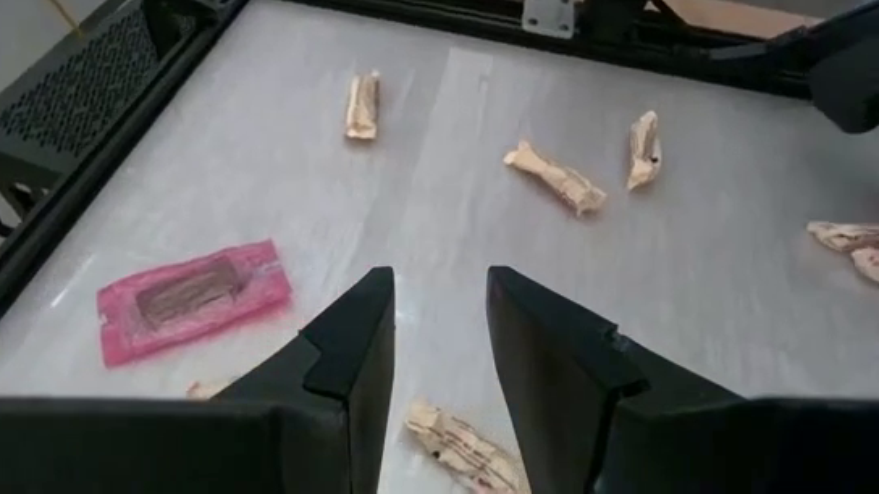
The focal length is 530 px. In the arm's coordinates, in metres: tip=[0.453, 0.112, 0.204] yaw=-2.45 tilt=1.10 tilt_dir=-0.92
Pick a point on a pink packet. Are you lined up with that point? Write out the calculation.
Pink packet: at (191, 297)
Going straight down, the gripper lands: below the picture
Gap right in the picture ~ -0.123 m
Gap up in the picture ~ 0.118 m
Picture right, in the arm's axes = (cos(yaw), sin(yaw)) = (cos(-2.45), sin(-2.45)) = (-0.770, -0.638)
Picture up, in the arm's axes = (-sin(yaw), cos(yaw)) = (0.638, -0.770)
Move = gap right * picture right + gap up * picture up = -0.123 * (-0.770, -0.638) + 0.118 * (0.638, -0.770) = (0.170, -0.012) m
Target = tip + move = (0.453, 0.112) + (0.170, -0.012) = (0.623, 0.100) m
Length of the move = sqrt(0.170**2 + (-0.012)**2) = 0.170 m
Lined up (within 0.02 m)? 0.170 >= 0.02, so no
